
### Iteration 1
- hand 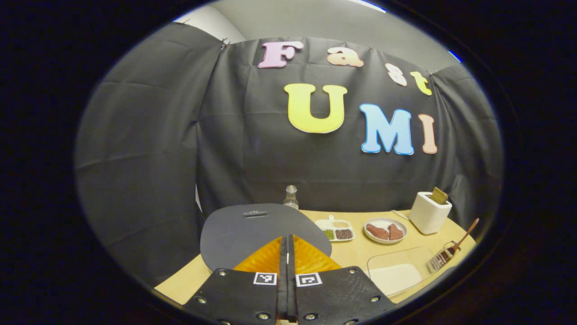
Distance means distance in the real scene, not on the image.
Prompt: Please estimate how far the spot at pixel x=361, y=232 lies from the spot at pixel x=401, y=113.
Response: 79.3 centimetres.

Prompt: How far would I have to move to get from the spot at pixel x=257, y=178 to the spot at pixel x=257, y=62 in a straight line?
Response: 83.7 centimetres.


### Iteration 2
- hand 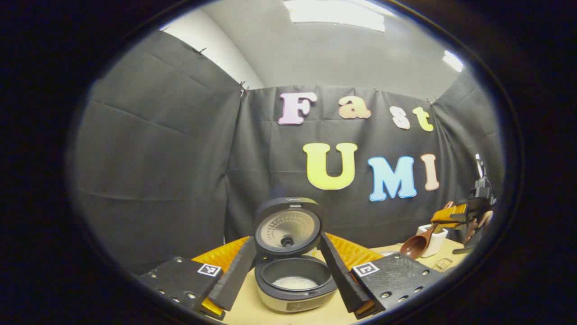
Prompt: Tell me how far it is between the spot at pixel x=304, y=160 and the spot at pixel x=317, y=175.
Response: 14.0 centimetres.

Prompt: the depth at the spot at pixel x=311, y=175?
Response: 87.4 centimetres.

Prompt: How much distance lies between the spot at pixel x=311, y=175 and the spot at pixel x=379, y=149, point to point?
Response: 51.3 centimetres.

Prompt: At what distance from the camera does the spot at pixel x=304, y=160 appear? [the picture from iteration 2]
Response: 91.3 centimetres.

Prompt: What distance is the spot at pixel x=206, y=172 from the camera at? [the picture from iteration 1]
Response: 77.1 centimetres.

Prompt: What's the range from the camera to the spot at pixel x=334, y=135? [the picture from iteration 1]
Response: 71.1 centimetres.

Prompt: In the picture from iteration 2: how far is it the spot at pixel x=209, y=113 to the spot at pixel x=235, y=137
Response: 29.9 centimetres.

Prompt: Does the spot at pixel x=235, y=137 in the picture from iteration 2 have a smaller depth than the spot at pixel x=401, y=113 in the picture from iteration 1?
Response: No.

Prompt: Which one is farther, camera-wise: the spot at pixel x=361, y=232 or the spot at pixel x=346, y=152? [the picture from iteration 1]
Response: The spot at pixel x=346, y=152.

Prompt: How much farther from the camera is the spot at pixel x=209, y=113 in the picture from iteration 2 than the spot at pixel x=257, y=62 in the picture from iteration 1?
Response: 12.2 centimetres.

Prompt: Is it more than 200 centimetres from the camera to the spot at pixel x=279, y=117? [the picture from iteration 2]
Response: No.

